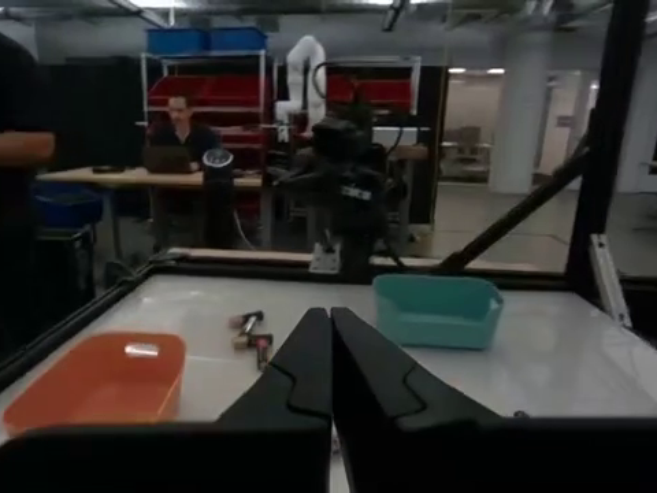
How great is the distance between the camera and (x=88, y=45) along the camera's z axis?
14.537 feet

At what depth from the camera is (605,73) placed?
68.3 cm

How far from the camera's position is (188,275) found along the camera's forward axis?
2.551ft

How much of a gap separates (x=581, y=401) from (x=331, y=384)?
0.49 meters

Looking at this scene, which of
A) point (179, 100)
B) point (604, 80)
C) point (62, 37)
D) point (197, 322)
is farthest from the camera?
point (62, 37)

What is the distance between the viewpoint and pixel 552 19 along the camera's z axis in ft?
15.24

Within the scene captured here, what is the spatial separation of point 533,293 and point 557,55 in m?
4.85

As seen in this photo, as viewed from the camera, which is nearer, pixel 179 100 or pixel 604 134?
pixel 604 134

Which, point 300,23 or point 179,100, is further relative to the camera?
point 300,23

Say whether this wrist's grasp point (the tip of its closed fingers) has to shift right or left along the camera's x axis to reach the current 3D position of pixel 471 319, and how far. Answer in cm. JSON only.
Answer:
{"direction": "right", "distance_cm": 19.3}

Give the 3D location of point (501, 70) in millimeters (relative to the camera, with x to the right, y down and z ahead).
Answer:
(1782, -1824, 4752)

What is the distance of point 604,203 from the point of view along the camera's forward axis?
28.36 inches

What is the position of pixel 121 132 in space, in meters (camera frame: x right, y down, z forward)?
(-1.903, -1.048, 3.913)

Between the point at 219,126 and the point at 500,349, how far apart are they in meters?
3.69

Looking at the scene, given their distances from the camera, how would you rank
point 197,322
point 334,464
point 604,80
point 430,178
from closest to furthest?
point 334,464 < point 197,322 < point 604,80 < point 430,178

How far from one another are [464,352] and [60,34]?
17.789 ft

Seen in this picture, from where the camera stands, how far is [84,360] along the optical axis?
402mm

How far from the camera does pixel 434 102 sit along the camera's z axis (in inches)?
158.37

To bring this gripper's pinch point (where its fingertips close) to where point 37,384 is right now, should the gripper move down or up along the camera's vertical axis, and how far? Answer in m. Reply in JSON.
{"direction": "down", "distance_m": 0.091}

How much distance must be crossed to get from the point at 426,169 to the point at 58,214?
297.1cm

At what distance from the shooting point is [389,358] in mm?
77

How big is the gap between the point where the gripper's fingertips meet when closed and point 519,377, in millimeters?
460

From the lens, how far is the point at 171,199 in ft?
11.62

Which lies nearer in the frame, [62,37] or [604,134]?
[604,134]

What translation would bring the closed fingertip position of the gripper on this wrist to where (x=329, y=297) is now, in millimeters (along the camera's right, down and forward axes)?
(-1, 62, 597)

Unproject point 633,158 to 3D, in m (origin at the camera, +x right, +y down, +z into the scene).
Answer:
(3.128, -0.910, 4.821)

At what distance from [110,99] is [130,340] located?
4208mm
